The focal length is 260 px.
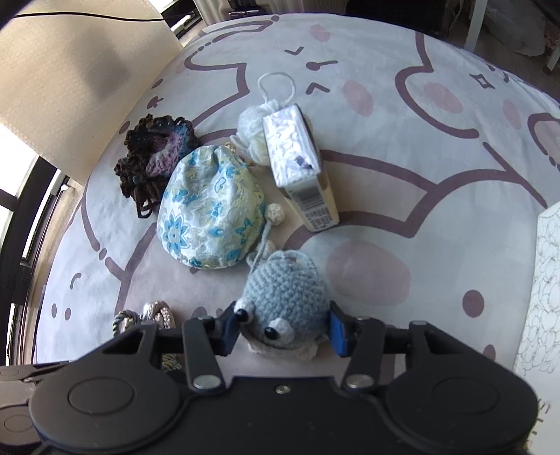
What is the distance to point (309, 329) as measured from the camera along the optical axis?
11.2 cm

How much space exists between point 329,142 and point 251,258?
0.380ft

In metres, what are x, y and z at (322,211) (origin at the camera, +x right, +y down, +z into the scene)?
(0.022, -0.018, 0.156)

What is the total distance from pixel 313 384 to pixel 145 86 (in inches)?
18.48

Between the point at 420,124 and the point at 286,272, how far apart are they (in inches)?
7.47

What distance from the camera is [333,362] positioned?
15.7 centimetres

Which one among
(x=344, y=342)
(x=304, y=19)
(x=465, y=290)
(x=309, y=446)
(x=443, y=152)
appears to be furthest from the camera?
(x=304, y=19)

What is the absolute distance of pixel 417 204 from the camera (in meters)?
0.178

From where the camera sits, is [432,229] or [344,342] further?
[432,229]

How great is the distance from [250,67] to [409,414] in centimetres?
34.0

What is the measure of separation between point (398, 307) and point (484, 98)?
0.256 meters

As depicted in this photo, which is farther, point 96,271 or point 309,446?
point 96,271

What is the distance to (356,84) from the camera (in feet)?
0.733

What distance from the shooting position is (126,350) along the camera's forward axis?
6.9 centimetres

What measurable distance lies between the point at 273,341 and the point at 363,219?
113 millimetres

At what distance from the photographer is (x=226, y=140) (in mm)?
230

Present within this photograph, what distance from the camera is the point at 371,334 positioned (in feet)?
0.264

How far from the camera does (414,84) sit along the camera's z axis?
8.36 inches

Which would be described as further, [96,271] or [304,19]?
[304,19]

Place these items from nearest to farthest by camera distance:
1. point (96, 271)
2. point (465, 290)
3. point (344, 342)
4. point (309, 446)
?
1. point (309, 446)
2. point (344, 342)
3. point (465, 290)
4. point (96, 271)

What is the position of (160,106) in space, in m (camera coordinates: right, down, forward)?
(-0.164, -0.177, 0.280)

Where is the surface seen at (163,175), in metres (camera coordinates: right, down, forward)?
(-0.104, -0.056, 0.199)

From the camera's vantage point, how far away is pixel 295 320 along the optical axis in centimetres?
11.0
